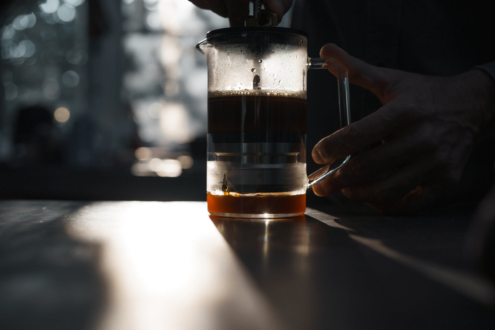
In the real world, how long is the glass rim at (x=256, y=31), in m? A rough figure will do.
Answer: 0.09 meters.
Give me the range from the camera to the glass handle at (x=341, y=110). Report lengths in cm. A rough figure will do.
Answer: 47 centimeters.
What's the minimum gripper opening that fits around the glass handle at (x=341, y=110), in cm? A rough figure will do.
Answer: 4 centimeters.
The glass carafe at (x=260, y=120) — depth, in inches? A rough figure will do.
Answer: 16 inches.
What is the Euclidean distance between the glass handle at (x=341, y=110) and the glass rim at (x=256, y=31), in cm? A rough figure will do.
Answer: 12 centimeters.
